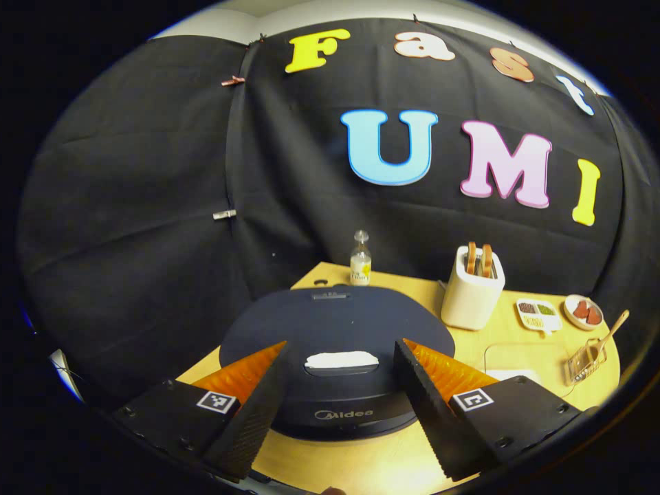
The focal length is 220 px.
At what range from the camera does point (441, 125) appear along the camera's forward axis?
1.842 feet

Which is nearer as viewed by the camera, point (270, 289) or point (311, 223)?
point (311, 223)

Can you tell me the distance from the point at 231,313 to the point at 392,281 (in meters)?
0.753

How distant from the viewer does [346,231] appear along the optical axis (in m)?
0.788

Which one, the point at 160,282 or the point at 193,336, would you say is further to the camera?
the point at 193,336

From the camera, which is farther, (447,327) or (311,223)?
(311,223)

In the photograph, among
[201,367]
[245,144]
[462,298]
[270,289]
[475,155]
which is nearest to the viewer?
[201,367]

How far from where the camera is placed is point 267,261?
95.0cm

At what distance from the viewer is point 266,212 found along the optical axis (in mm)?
879

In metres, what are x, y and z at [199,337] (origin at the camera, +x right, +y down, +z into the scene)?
(-0.567, 0.427, 0.744)

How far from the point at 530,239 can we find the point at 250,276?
119.0cm

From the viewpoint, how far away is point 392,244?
75.0 cm

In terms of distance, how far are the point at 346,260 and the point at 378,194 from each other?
30.1cm

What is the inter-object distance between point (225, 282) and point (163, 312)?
341mm

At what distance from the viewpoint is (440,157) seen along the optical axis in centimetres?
60.5

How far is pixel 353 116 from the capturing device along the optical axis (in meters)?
0.658

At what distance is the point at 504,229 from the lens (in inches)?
23.13

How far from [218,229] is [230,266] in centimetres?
20.1

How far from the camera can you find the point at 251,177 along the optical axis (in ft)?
2.807

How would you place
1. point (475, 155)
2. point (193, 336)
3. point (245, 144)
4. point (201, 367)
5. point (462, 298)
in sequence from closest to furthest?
point (201, 367) → point (462, 298) → point (475, 155) → point (193, 336) → point (245, 144)

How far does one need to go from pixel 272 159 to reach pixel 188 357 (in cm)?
100.7

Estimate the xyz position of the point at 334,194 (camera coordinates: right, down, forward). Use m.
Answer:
(0.015, -0.214, 0.768)

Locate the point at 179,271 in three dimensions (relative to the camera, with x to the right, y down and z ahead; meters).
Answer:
(-0.569, 0.099, 0.680)
